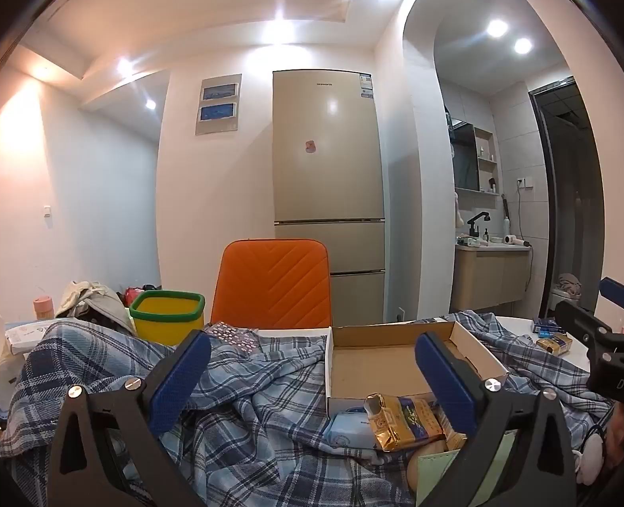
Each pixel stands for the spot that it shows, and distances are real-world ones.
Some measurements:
what is distance between the point at (329, 229) and the point at (368, 274)
283 millimetres
between the point at (392, 168) and the point at (429, 173) which is further from camera
the point at (392, 168)
From the camera's point of view, is the point at (438, 88) or the point at (239, 353) farther away?
the point at (438, 88)
The point at (407, 194) and the point at (329, 229): which is further from the camera?
the point at (407, 194)
